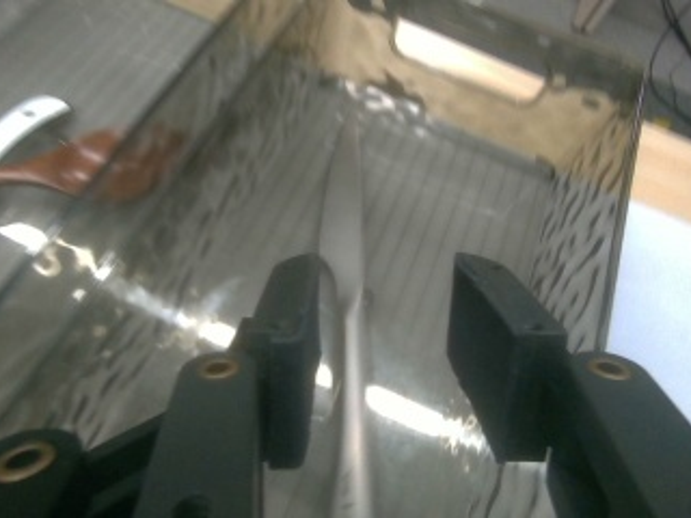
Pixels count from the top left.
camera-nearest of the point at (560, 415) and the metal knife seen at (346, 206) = point at (560, 415)
